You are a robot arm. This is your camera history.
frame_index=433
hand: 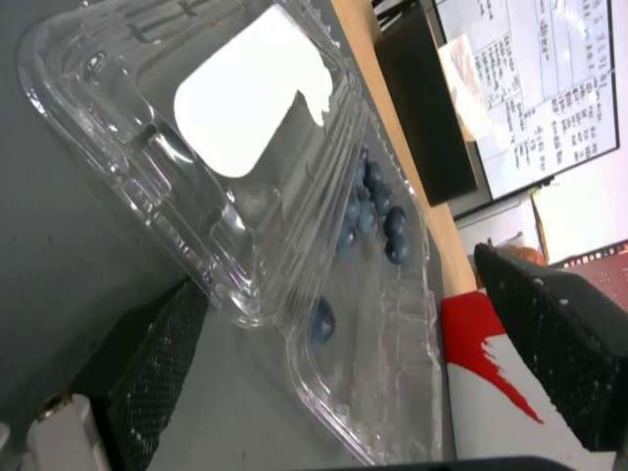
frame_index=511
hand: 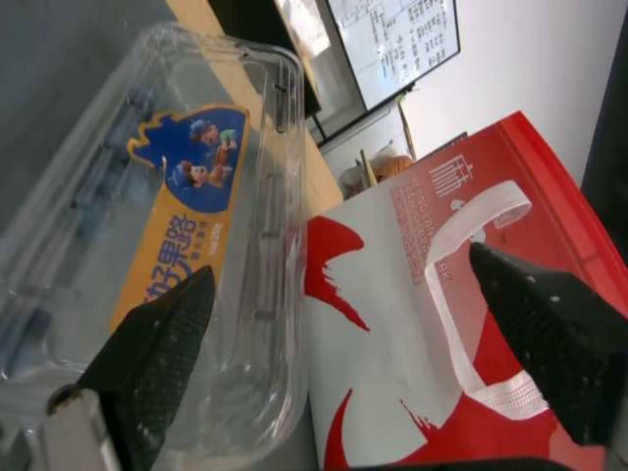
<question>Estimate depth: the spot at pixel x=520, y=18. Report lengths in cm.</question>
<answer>259.0 cm</answer>
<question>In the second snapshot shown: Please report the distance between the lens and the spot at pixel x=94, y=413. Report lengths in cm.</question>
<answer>6.5 cm</answer>
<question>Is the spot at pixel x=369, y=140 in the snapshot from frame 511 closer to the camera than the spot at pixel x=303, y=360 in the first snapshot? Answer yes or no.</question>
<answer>no</answer>
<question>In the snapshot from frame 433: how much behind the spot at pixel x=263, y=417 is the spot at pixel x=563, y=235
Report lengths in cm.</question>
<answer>266.4 cm</answer>
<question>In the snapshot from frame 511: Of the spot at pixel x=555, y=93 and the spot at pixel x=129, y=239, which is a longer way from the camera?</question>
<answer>the spot at pixel x=555, y=93</answer>
